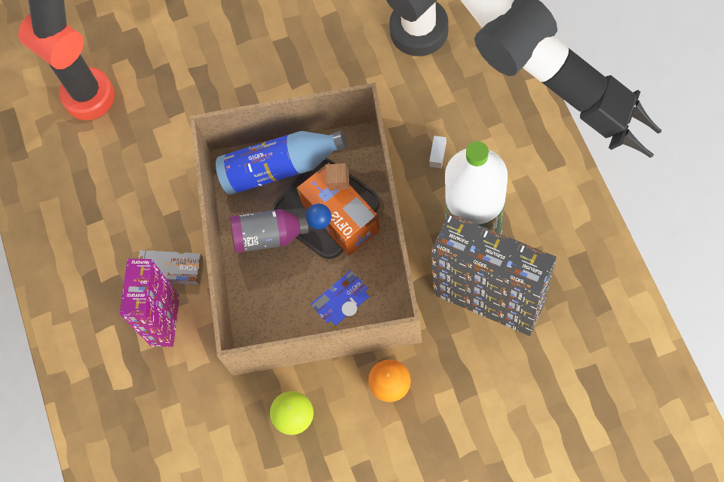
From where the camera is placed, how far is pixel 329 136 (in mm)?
1730

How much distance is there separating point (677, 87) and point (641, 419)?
1.28m

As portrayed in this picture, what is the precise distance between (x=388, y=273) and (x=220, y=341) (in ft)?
0.99

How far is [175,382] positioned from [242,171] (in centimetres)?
35.0

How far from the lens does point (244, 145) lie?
183.8cm

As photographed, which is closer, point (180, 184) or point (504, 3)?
point (504, 3)

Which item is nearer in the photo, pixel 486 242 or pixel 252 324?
pixel 486 242

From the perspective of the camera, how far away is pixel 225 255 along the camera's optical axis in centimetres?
177.0

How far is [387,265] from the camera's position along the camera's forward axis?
1.74m

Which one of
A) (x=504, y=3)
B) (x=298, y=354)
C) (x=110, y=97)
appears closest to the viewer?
(x=504, y=3)

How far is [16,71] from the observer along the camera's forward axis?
6.332 feet

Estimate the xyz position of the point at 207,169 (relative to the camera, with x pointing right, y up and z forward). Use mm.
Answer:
(-252, 116, 1769)

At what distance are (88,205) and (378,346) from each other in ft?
1.81

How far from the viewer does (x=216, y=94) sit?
1.88 meters

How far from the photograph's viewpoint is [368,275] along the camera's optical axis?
1738mm

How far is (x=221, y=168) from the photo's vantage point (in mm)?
1754

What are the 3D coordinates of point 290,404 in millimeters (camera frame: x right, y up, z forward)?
(-106, -243, 1615)
